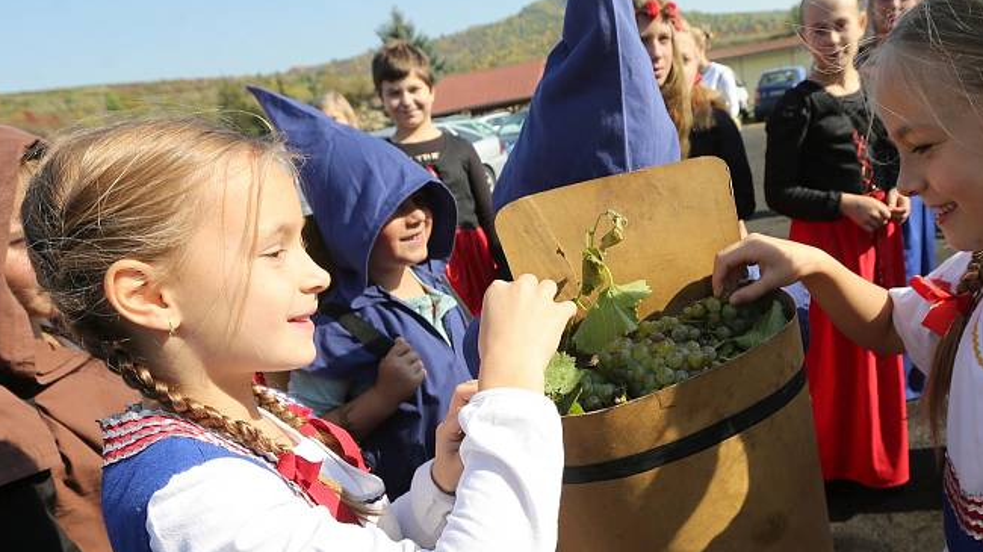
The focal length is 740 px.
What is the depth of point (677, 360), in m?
1.218
